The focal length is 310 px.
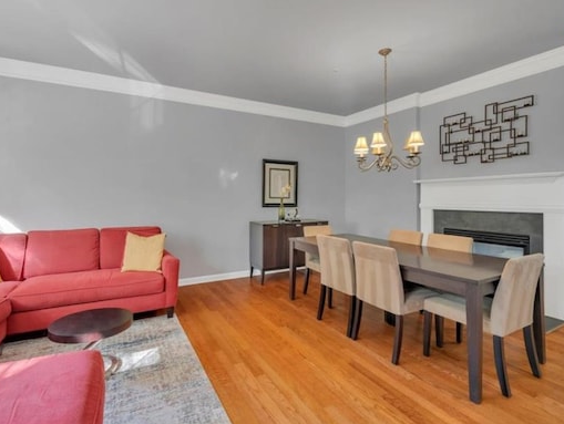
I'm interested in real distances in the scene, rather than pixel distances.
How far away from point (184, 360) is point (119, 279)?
1071mm

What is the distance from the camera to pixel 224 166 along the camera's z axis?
4.48 meters

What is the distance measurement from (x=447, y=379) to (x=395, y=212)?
2876mm

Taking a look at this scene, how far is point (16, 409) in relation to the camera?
3.66 ft

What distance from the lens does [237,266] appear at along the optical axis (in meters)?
4.64

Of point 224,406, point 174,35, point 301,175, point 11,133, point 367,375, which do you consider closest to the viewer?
point 224,406

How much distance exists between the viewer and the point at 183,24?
2548mm

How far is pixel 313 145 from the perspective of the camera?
5.27 meters

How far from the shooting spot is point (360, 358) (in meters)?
2.45

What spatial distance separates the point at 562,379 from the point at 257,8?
3.44 m

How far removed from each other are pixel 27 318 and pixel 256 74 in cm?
331

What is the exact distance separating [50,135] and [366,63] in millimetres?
3692

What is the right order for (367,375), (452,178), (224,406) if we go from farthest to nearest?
(452,178)
(367,375)
(224,406)

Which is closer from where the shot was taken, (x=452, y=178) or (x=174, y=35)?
(x=174, y=35)

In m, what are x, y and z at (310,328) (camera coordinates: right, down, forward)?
(0.26, 1.08, 2.97)

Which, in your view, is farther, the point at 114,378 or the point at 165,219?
the point at 165,219

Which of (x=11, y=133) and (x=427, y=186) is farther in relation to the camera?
(x=427, y=186)

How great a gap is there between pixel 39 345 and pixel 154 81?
309 cm

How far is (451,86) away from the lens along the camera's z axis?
13.0 ft

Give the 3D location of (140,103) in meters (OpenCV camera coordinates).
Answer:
(-1.85, -1.42, 3.85)

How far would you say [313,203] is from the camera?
5.33 metres

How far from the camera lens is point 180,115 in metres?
4.11

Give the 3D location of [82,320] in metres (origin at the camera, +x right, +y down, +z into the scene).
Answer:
(-1.41, 0.76, 2.16)
